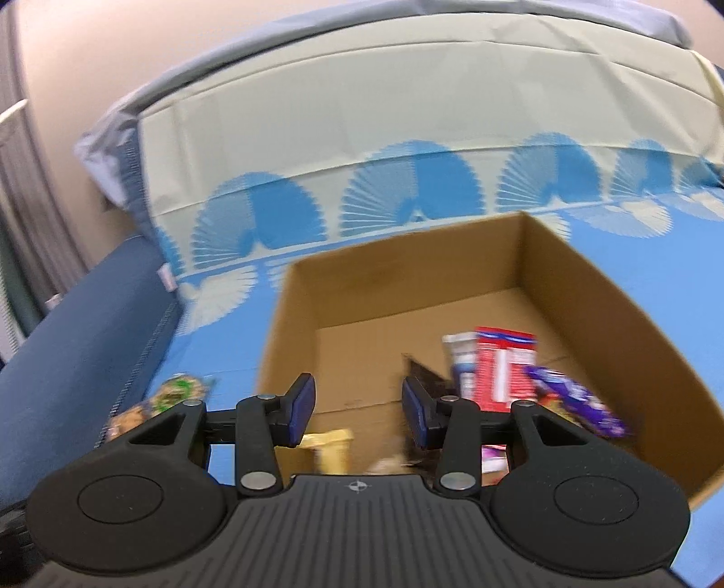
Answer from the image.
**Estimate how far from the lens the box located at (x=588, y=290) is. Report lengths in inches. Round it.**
It's about 10 inches away.

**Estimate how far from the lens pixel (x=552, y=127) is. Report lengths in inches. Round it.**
It's about 21 inches away.

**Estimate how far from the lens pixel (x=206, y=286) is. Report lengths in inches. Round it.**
It's about 24 inches away.

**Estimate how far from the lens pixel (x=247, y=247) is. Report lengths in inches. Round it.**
It's about 24 inches away.

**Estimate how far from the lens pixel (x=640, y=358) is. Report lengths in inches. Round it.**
It's about 7 inches away.

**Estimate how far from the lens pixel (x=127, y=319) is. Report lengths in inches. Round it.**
It's about 17 inches away.

